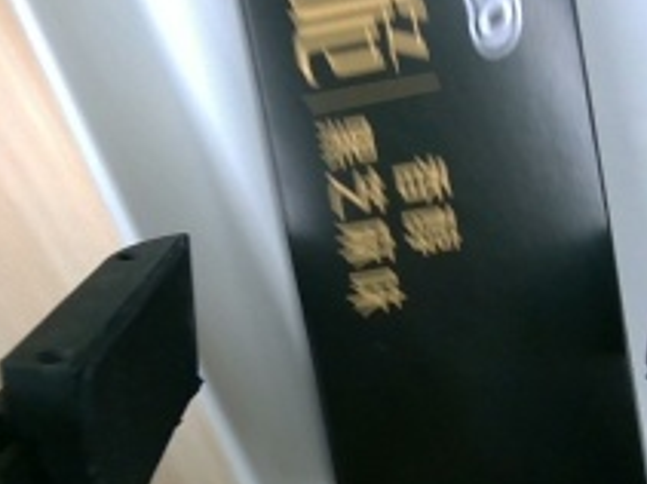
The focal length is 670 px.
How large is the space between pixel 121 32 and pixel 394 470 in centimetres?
11.6

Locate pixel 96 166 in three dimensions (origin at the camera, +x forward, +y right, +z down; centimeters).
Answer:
(16.3, -5.4, -1.8)

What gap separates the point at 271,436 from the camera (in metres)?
0.169

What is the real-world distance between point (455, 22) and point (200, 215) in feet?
0.270

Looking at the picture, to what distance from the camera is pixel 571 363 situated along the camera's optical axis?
11.2 cm

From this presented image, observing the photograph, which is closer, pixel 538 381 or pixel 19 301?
pixel 538 381

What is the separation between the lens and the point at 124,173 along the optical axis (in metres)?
0.163

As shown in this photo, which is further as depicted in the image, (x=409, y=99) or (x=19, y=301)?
(x=19, y=301)

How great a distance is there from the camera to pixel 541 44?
0.106 meters

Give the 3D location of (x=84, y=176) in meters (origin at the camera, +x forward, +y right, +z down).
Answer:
(0.164, -0.057, -0.016)

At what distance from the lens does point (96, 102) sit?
16.2 cm

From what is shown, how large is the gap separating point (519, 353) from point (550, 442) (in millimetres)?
17

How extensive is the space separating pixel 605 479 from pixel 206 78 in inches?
4.76

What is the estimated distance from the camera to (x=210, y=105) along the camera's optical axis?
0.528 feet

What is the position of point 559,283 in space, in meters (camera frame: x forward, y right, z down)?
(0.110, 0.040, 0.007)

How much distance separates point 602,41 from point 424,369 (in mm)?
95

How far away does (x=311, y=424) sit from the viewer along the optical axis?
0.168 meters

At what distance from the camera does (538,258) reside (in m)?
0.110

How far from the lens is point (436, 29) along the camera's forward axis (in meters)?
0.106

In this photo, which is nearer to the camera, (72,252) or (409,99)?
(409,99)

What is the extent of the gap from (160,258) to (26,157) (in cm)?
9.0
